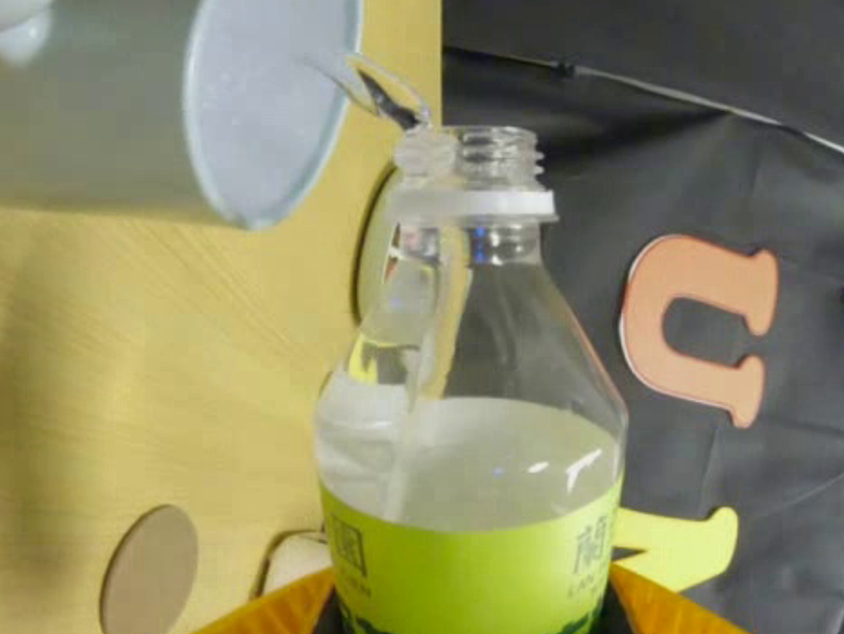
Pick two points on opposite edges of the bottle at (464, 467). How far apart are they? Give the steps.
Actual span: about 5.3 cm
Edge pixels: (319, 467), (622, 467)
Apparent span = 622 - 319 = 303 px
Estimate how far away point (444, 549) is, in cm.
8.8
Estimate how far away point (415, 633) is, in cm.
9.4
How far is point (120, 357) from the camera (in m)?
0.235
